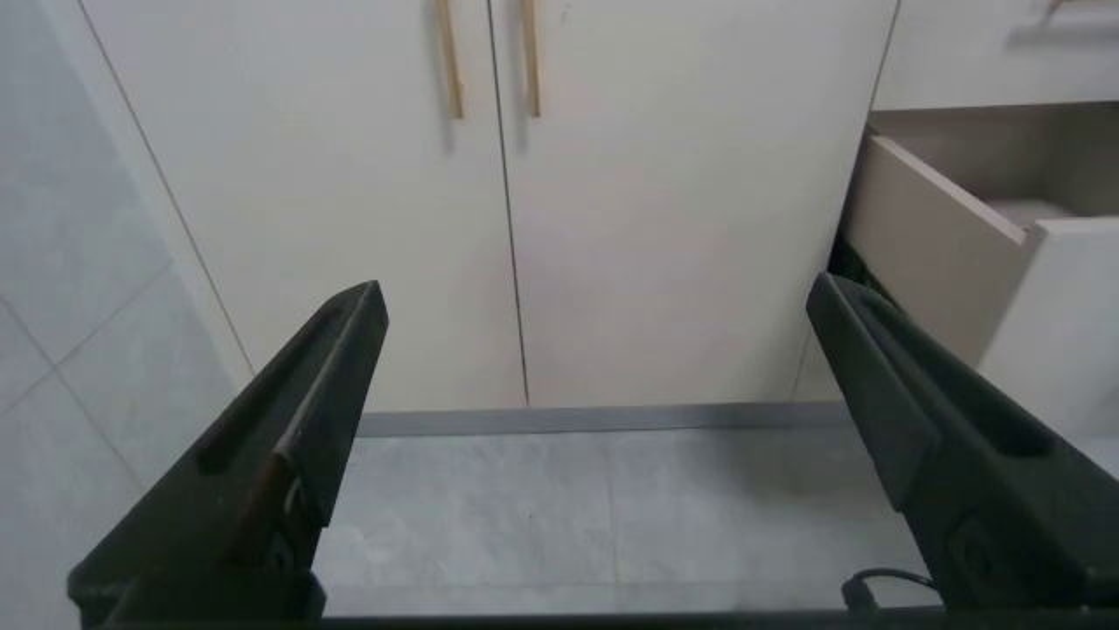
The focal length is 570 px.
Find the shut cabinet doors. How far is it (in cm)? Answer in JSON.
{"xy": [523, 193], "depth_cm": 67.0}
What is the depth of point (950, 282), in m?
0.54
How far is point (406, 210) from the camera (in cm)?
67.9
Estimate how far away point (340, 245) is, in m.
0.71
